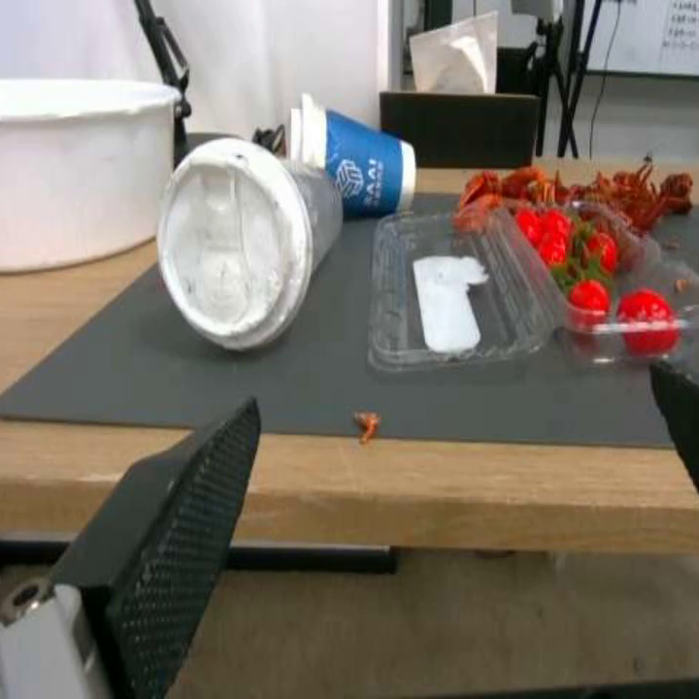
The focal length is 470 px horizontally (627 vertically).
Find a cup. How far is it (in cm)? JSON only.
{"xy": [370, 163], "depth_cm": 46.1}
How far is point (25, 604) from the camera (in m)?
0.062
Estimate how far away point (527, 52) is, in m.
2.227
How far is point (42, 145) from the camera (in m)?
0.330
